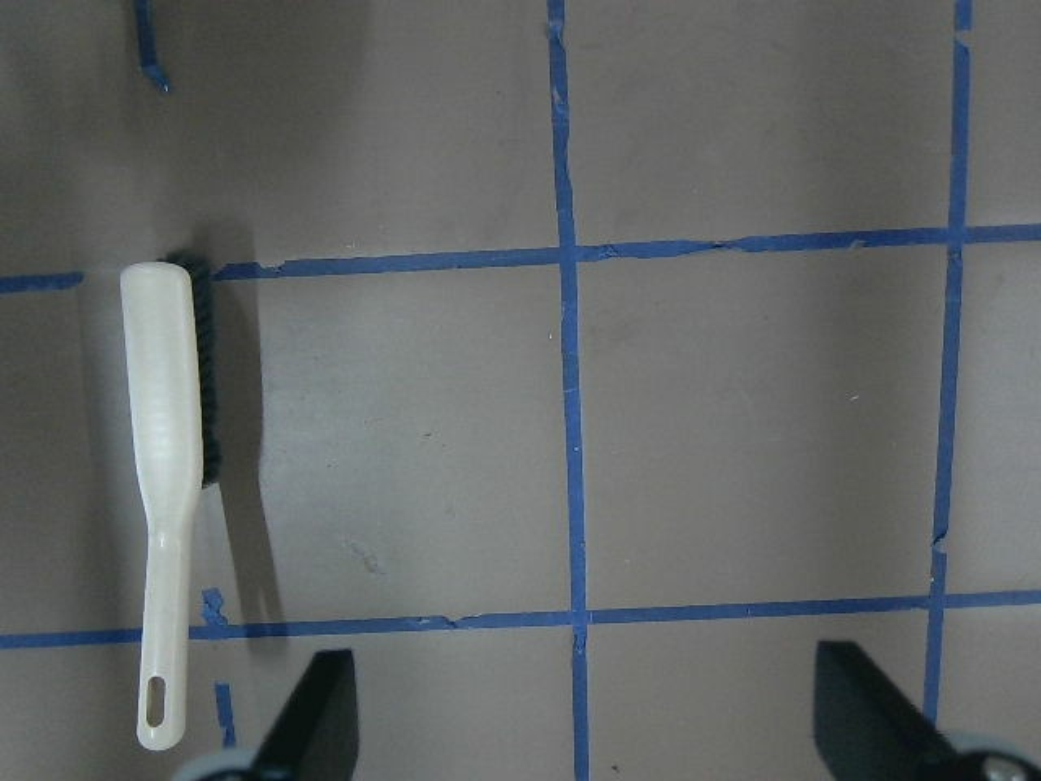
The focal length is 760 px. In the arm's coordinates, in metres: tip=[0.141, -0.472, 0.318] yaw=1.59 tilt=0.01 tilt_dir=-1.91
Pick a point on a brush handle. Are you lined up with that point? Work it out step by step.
Brush handle: pixel (156, 288)
Spot straight below the gripper: (549, 426)
Offset right in the image ≈ -0.216 m
Offset up in the image ≈ 0.092 m
Image right, in the arm's axes = (cos(yaw), sin(yaw)) = (cos(1.59), sin(1.59)) = (-0.019, 1.000)
Image up, in the arm's axes = (-sin(yaw), cos(yaw)) = (-1.000, -0.019)
Move = offset right × image right + offset up × image up = -0.216 × (-0.019, 1.000) + 0.092 × (-1.000, -0.019) = (-0.088, -0.218) m
New position = tip + move = (0.141, -0.472) + (-0.088, -0.218) = (0.053, -0.690) m
Distance to move = √((-0.088)² + (-0.218)²) = 0.235 m
Lined up (within 0.02 m)? 0.235 ≥ 0.02, so no
